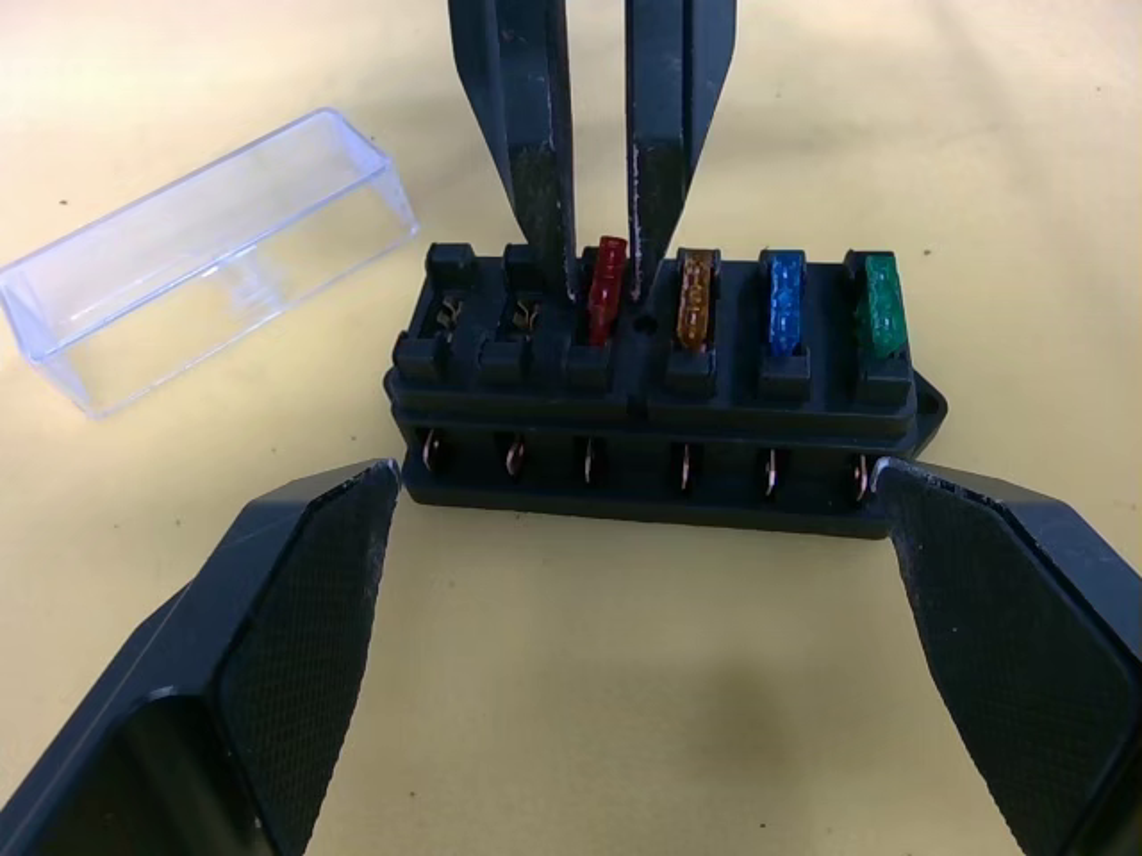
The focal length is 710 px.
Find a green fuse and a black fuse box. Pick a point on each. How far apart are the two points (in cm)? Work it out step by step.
Green fuse: pixel (885, 304), depth: about 12.0 cm
Black fuse box: pixel (521, 418), depth: about 12.7 cm
Offset across the image: about 6.6 cm
Depth offset = 12.7 - 12.0 = 0.7 cm
Total distance = sqrt(offset across the image^2 + depth offset^2) = sqrt(6.6^2 + 0.7^2) = 6.6 cm
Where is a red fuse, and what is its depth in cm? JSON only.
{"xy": [604, 295], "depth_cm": 12.7}
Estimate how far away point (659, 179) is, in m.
0.115
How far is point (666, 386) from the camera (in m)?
0.121
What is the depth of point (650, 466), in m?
0.132
